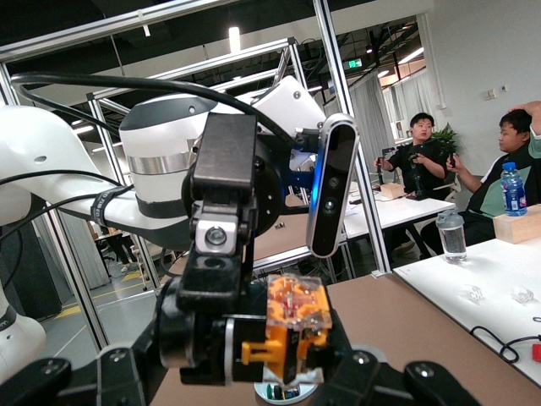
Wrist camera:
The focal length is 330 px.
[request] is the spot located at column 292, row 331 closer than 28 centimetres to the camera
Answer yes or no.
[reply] yes
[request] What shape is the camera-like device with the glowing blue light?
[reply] It is a long, narrow shape with rounded ends.
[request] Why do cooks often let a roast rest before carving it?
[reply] Resting helps the meat hold on to its juices when it is cut.
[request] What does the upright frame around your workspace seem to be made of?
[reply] The frame seems to be made of silvery metal bars.
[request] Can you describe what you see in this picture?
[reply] A white robot arm and black gripper parts fill the foreground with an orange part at the center, while two people sit at white tables with bottles on the right of an indoor room with metal framing.
